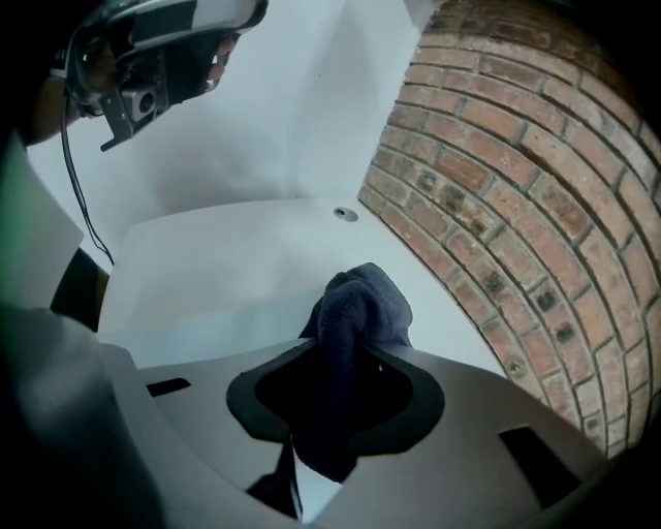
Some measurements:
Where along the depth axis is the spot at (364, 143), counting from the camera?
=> 13.9 inches
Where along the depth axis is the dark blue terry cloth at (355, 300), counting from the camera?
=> 4.2 inches
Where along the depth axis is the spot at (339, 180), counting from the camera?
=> 16.3 inches
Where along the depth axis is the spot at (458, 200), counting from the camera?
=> 9.6 inches
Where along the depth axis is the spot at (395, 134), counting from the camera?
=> 12.4 inches
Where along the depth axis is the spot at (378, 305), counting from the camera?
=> 4.3 inches
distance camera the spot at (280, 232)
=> 11.3 inches
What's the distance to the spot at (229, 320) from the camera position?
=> 6.4 inches
